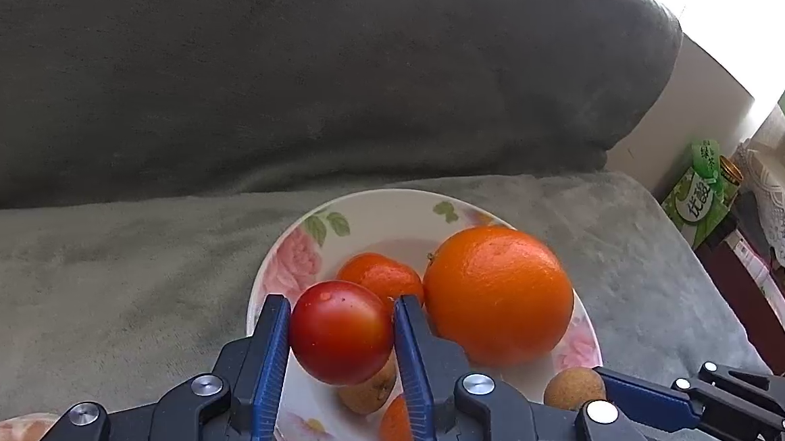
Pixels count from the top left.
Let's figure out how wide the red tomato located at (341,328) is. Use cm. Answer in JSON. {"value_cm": 3.0}
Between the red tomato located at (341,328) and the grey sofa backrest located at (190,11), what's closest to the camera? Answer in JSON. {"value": "red tomato"}
